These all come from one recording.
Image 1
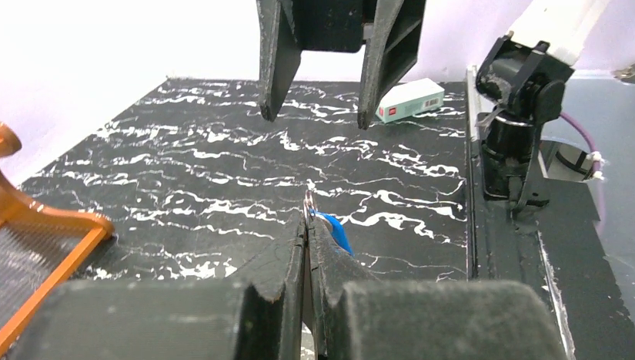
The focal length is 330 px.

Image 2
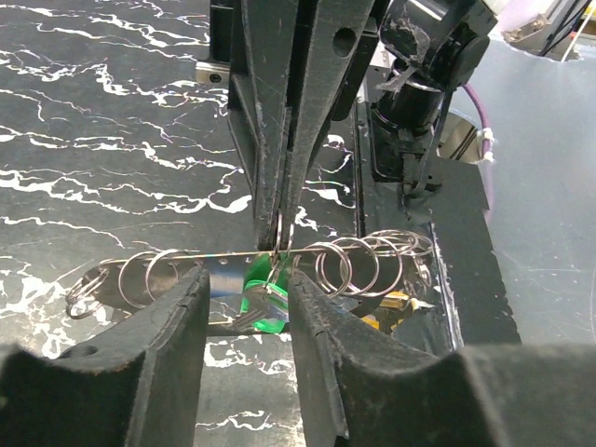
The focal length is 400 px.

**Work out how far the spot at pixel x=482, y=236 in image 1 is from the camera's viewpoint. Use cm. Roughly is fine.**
37

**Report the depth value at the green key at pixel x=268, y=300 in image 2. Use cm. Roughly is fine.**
17

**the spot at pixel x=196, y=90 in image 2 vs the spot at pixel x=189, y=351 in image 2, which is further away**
spot at pixel x=196, y=90 in image 2

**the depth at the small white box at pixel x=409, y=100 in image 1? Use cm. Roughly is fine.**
56

